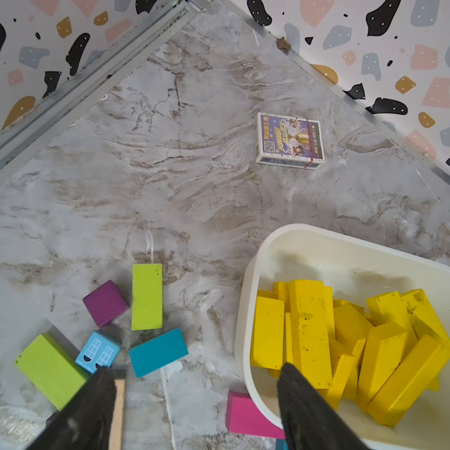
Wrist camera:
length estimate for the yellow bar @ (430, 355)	0.092 m
